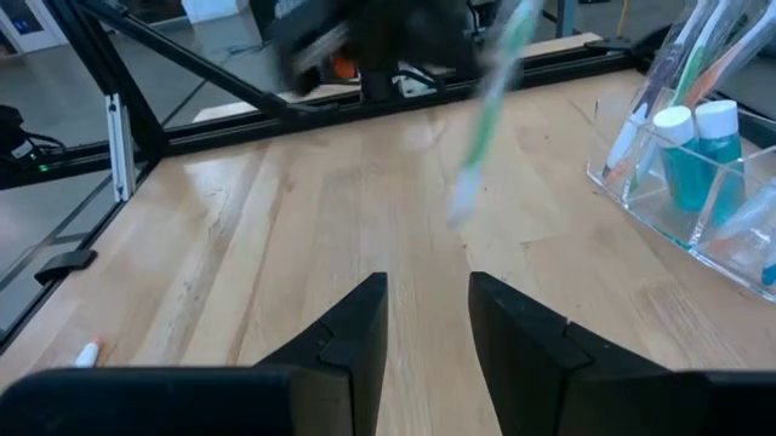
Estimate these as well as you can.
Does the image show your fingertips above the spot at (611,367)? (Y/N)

Y.

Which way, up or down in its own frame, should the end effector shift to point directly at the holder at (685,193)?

Down.

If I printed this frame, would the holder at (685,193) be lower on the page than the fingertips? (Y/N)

N.

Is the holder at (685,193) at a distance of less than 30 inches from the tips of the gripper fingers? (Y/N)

Y.

